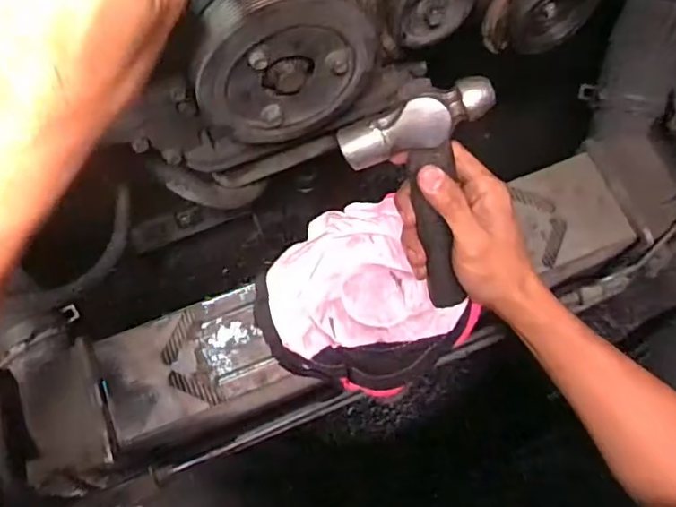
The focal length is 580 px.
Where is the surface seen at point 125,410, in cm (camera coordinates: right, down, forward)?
(-17.5, 13.0, 47.8)

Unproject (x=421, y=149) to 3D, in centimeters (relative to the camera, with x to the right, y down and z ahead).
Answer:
(6.0, -7.5, 41.7)

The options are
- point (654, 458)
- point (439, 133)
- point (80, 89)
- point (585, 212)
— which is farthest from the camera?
point (585, 212)

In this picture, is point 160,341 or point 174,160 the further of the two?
point 174,160

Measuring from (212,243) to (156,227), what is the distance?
6.77 inches

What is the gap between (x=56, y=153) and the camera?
21.8cm

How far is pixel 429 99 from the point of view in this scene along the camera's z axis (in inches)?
15.56

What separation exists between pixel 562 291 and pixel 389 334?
0.591 feet

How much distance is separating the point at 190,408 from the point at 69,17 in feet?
1.161

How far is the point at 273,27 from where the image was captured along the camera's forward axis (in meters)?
0.423

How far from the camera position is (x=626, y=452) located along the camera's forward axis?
0.460m

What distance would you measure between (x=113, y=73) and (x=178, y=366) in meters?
0.327

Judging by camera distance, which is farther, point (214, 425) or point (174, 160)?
point (174, 160)

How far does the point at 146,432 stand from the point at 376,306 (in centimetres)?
21.4

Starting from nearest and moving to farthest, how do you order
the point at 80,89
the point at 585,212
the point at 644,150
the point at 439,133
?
the point at 80,89
the point at 439,133
the point at 585,212
the point at 644,150

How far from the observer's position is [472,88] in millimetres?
394

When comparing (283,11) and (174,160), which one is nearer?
(283,11)

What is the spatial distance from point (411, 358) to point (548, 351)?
0.356ft

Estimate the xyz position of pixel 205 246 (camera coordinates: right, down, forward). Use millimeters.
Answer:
(-236, -12, 1037)

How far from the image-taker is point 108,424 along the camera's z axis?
0.473 metres

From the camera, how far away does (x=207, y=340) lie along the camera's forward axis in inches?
19.48

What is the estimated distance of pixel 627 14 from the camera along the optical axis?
21.10 inches

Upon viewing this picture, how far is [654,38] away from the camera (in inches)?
20.58
